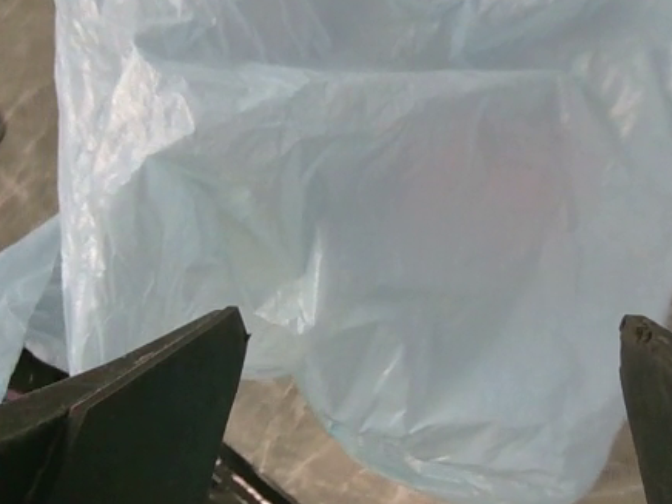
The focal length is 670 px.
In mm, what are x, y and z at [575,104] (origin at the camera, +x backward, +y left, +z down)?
(-250, -94, -58)

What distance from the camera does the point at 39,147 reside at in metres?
0.568

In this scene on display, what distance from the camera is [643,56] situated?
0.827ft

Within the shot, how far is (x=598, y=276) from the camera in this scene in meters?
0.252

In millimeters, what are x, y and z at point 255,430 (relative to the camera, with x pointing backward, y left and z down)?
(-413, 46, 106)

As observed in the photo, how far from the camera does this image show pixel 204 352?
0.135m

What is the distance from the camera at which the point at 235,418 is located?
0.423 metres

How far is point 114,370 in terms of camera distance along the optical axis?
0.113 metres

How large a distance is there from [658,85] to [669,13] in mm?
30

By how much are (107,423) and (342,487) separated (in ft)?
0.974

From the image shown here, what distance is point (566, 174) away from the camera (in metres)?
0.249

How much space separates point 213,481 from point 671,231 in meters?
0.303

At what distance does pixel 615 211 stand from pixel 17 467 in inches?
9.05

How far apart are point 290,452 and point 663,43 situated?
29.3 centimetres

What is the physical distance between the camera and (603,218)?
9.99 inches

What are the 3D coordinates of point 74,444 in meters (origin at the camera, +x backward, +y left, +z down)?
(-0.092, 0.033, 0.025)

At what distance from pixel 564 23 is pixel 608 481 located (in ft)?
0.682

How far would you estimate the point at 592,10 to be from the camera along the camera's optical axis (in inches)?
9.65
